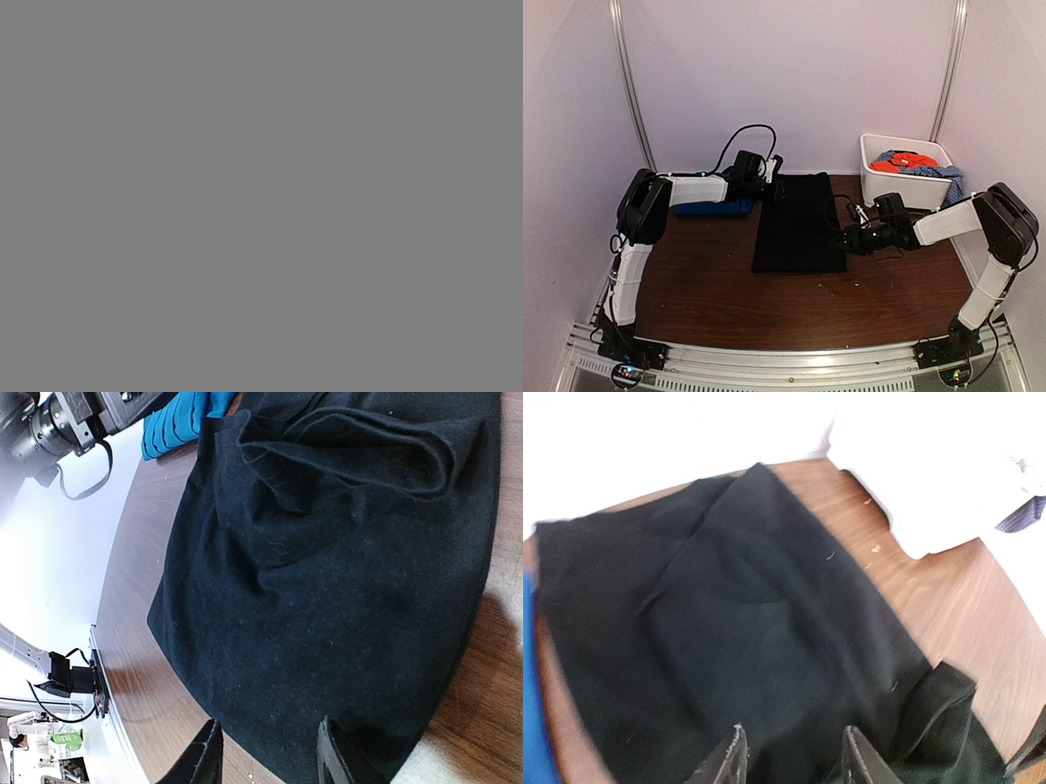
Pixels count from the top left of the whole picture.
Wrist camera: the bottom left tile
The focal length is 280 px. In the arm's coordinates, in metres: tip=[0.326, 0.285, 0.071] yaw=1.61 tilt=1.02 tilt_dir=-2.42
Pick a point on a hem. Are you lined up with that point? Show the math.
Hem: pixel (463, 644)
Where the gripper would land if it went straight down: (349, 713)
Offset right in the image ≈ 0.061 m
Offset up in the image ≈ 0.028 m
Image right, in the arm's axes = (cos(yaw), sin(yaw)) = (cos(1.61), sin(1.61)) = (-0.039, 0.999)
Image up, in the arm's axes = (-sin(yaw), cos(yaw)) = (-0.999, -0.039)
Move = offset right × image right + offset up × image up = 0.061 × (-0.039, 0.999) + 0.028 × (-0.999, -0.039) = (-0.030, 0.060) m
Goal = tip + move = (0.326, 0.285) + (-0.030, 0.060) = (0.296, 0.345) m
Length of the move = √((-0.030)² + 0.060²) = 0.067 m
Lined up (within 0.02 m)? 0.067 ≥ 0.02, so no
